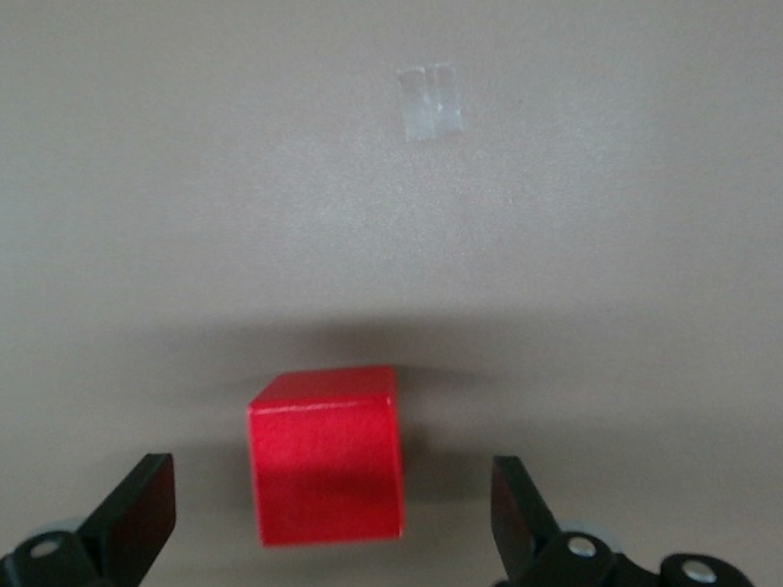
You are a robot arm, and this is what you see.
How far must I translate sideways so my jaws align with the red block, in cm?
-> left by 0.4 centimetres
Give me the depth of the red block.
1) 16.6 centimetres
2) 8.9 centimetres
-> 1
